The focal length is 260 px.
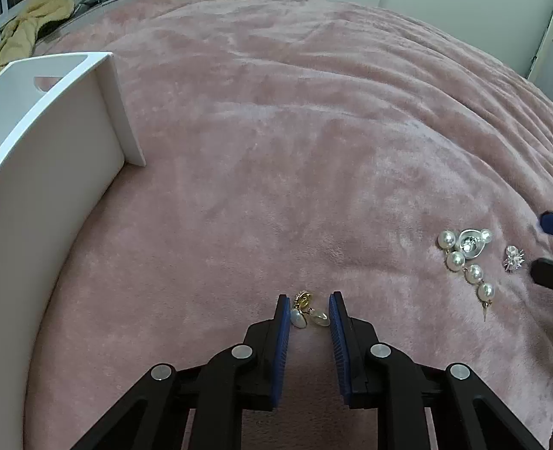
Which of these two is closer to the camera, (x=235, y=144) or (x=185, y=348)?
(x=185, y=348)

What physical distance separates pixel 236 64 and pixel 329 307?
256 mm

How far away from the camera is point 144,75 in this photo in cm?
23.8

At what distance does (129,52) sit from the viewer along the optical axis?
0.901 ft

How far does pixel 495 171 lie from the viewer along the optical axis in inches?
6.90

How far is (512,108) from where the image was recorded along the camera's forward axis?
0.742ft

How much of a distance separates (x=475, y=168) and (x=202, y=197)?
0.21m

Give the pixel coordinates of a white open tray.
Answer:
[41, 180]

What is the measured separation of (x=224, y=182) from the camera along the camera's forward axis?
0.532ft

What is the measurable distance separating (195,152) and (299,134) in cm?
7.5

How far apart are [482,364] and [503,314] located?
3.8 centimetres

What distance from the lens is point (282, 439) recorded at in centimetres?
8.9

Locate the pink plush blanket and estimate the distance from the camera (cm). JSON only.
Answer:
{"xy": [303, 133], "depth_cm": 18.3}

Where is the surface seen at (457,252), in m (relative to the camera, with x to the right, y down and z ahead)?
(0.108, 0.016, 0.131)

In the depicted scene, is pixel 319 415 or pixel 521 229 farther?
pixel 521 229

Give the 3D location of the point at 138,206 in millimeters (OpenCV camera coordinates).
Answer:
(-90, -13, 156)

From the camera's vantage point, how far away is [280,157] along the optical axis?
17.1 centimetres

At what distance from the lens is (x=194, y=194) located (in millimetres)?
159

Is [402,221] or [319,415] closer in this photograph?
[319,415]
